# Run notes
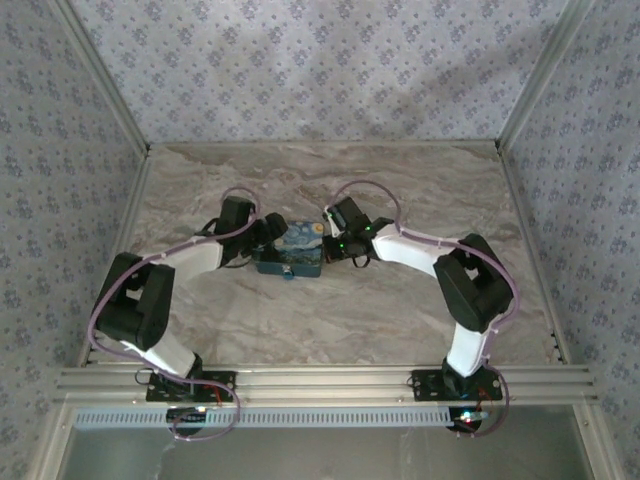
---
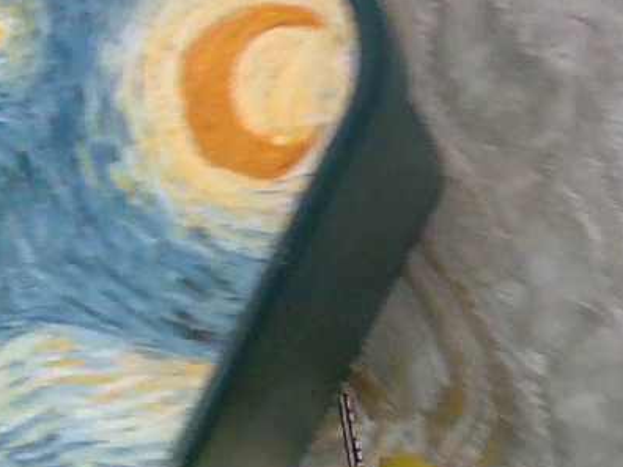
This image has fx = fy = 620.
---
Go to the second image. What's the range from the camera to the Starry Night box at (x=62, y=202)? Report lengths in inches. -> 3.0
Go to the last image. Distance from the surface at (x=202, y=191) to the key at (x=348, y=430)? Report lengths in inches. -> 3.3
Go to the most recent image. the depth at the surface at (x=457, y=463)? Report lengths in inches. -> 5.1
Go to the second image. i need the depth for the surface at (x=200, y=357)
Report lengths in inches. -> 2.8
